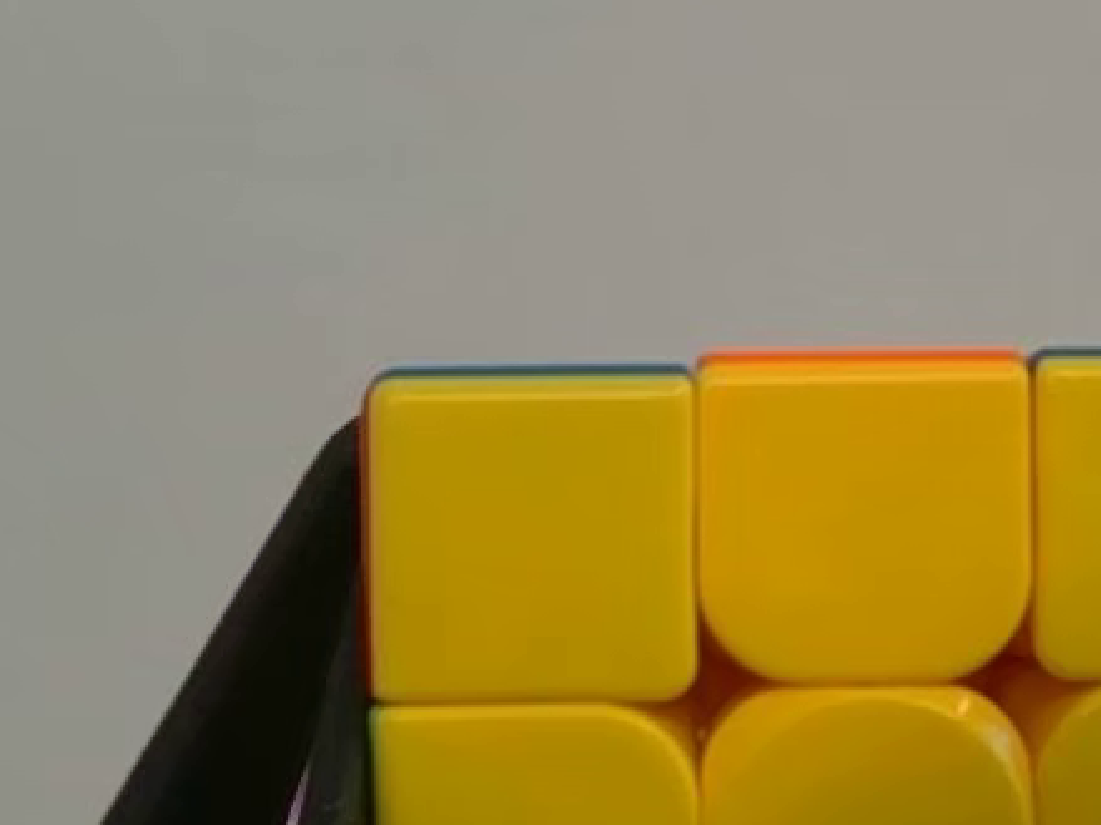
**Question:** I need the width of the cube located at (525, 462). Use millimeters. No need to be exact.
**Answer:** 20 mm

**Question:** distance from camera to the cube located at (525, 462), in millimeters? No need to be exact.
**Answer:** 98 mm

